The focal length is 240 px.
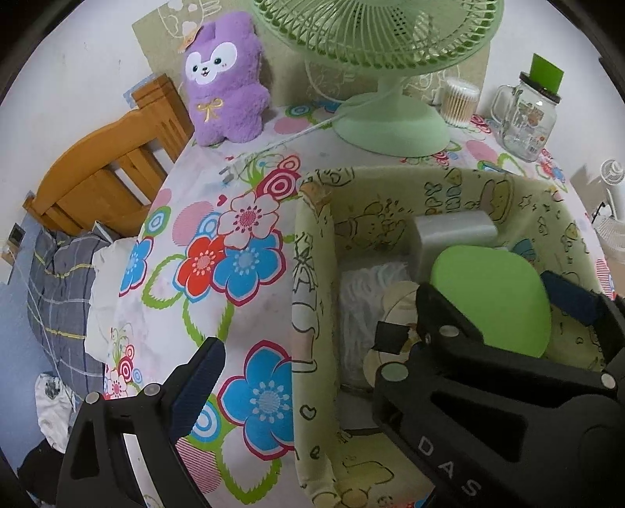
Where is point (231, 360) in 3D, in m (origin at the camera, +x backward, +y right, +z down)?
(-0.183, -0.070, 0.072)

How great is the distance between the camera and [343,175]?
0.120 meters

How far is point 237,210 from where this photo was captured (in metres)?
0.252

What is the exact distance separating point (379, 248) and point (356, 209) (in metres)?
0.046

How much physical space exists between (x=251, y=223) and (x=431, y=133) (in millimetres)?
262

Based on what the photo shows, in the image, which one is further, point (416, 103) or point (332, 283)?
point (416, 103)

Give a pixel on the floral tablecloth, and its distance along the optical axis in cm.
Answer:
(218,274), 22.0 cm

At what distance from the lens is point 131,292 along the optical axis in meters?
0.226

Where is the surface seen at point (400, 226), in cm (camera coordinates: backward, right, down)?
(-15.2, 5.7, -3.2)

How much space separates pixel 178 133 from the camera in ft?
1.138

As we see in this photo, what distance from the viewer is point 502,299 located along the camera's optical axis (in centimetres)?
9.9

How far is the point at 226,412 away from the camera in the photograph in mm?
164

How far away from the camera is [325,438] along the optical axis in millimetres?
76

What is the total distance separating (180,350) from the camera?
0.625 ft

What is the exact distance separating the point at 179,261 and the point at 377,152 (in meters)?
0.266

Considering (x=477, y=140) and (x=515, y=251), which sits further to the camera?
(x=477, y=140)

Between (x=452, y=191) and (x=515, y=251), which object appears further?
(x=515, y=251)

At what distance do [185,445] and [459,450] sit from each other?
22.1 centimetres
